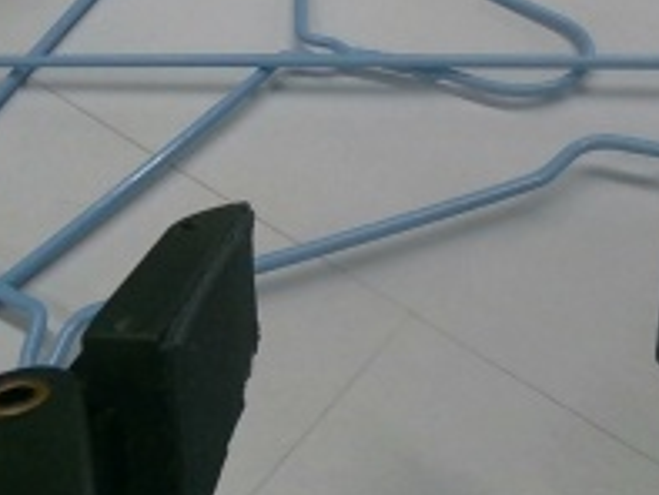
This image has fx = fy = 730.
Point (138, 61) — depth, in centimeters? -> Its depth is about 26.4cm.
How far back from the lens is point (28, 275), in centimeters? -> Somewhere near 21.1cm.
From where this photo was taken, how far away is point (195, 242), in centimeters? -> That's 8.8cm.
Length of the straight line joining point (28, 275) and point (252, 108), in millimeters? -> Close to 86mm.
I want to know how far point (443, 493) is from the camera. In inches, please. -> About 6.2in.
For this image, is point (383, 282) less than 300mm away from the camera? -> yes
